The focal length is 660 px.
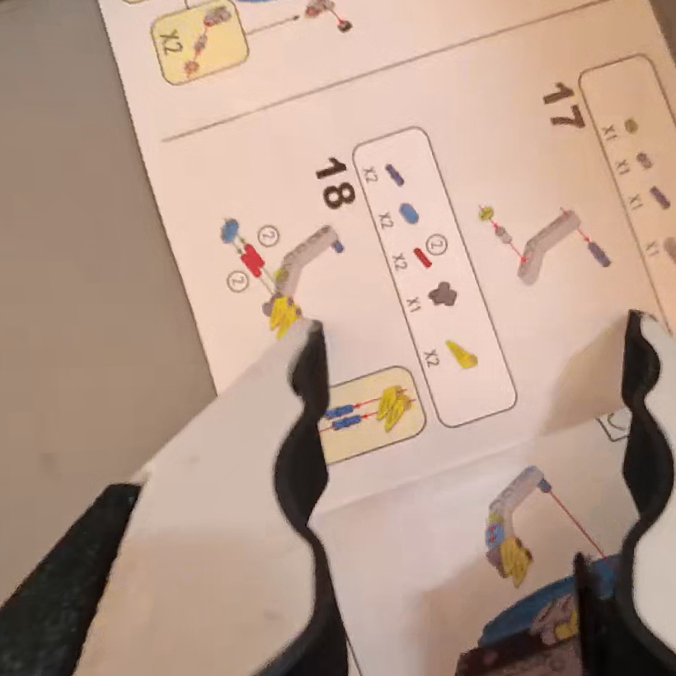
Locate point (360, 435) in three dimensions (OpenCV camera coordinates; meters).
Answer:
(0.007, 0.022, 0.146)

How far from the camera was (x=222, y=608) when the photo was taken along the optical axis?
2.97 inches

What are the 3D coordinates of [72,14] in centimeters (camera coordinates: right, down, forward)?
(-6.1, -7.8, 19.1)

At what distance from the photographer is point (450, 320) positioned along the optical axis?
150mm

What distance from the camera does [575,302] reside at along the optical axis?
14.5 centimetres

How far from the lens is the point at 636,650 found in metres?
0.06

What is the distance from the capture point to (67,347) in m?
0.17

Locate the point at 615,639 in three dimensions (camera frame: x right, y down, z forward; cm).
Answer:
(3.2, 3.5, 6.9)

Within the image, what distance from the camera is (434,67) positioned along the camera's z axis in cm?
15.8

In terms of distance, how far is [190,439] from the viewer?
10.5 cm

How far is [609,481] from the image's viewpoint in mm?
131

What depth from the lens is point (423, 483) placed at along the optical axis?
0.461ft
